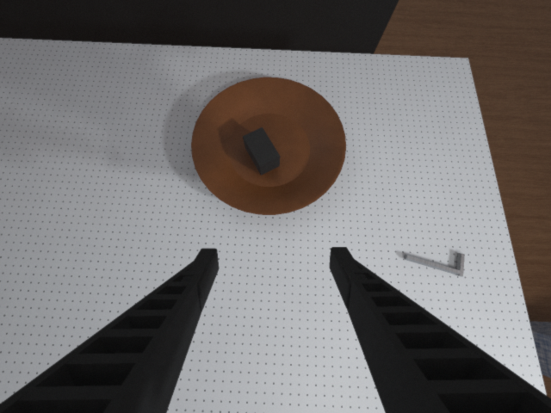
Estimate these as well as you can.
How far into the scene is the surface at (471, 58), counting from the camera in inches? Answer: 59.9 inches.
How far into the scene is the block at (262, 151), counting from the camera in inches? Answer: 9.8 inches.
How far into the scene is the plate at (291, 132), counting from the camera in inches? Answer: 11.2 inches.
